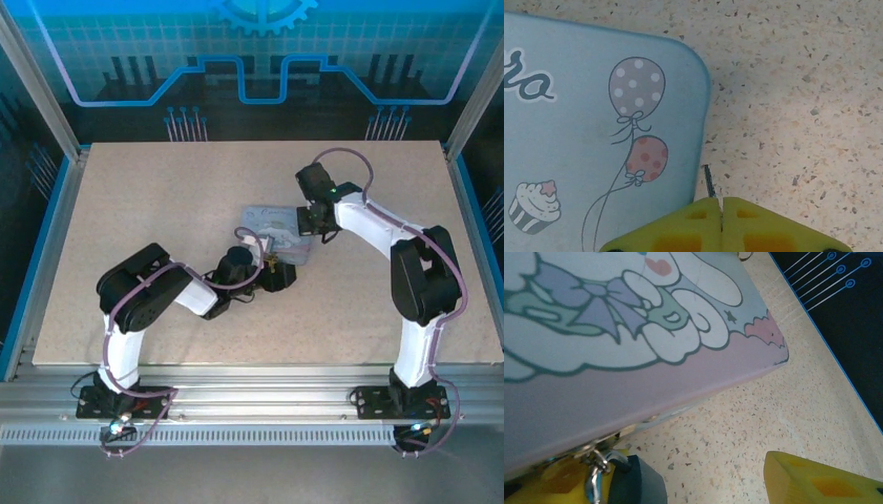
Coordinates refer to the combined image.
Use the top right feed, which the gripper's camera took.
### to reach the cupcake at x=533, y=207 the gripper should move how much each direction in its frame
a. 55 millimetres left / 2 millimetres up / 0 millimetres back
b. 55 millimetres right / 2 millimetres up / 0 millimetres back
a

